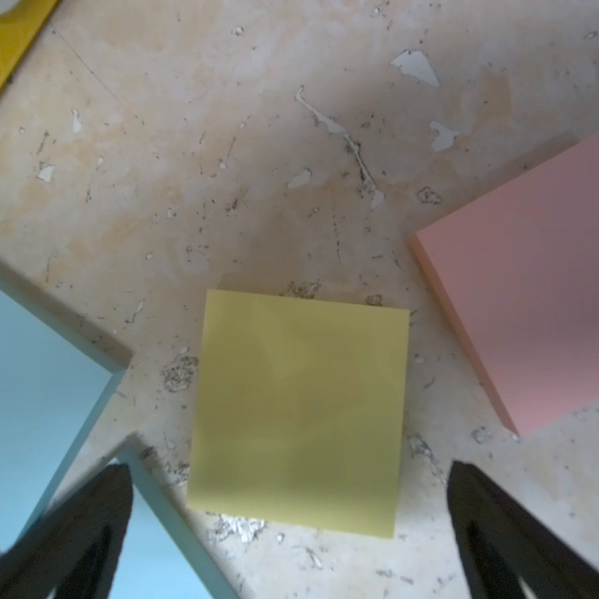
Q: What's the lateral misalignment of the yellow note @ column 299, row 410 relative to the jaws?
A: Right 0.6 cm
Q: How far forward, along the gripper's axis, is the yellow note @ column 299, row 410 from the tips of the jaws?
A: 2.3 cm
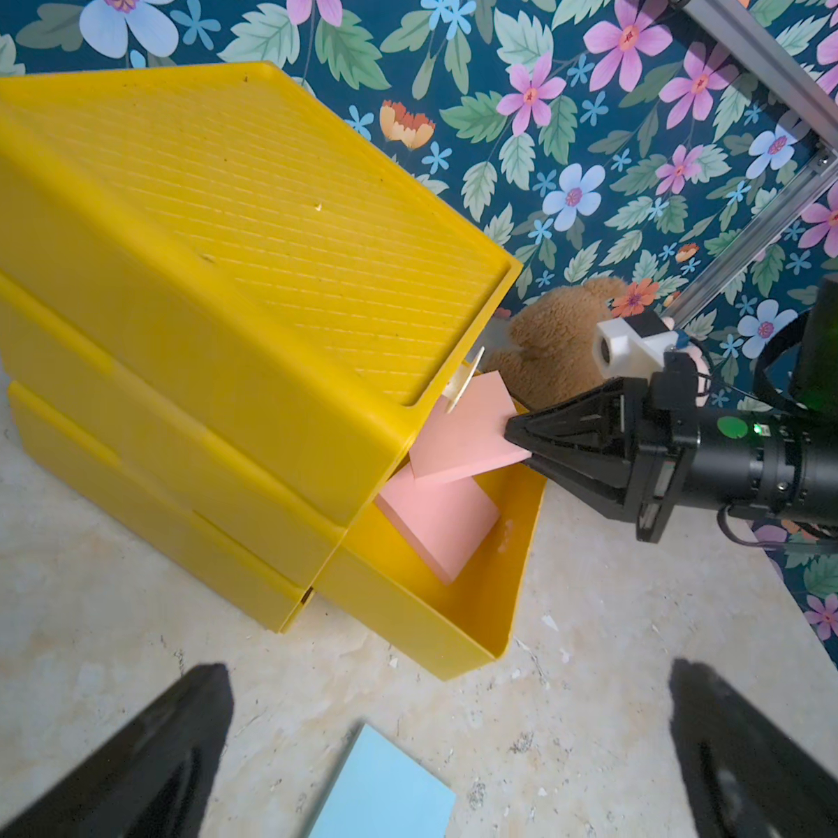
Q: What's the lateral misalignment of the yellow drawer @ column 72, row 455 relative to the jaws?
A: Left 22.6 cm
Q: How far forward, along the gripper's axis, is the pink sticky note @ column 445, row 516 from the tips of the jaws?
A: 20.7 cm
